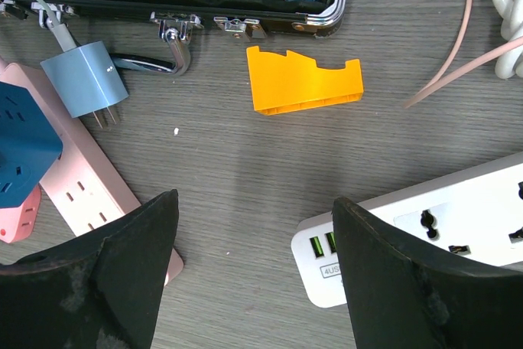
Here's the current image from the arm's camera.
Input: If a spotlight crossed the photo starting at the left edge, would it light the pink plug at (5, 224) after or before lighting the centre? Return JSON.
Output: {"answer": "before"}
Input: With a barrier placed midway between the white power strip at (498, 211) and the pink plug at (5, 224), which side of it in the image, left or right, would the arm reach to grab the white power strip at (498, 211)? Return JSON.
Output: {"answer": "right"}
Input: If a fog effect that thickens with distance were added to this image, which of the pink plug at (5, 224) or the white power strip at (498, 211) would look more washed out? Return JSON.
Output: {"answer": "the pink plug"}
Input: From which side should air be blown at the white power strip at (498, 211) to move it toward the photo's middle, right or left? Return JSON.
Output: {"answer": "right"}
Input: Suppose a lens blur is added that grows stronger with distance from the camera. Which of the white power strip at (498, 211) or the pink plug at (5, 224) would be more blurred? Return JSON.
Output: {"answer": "the pink plug"}
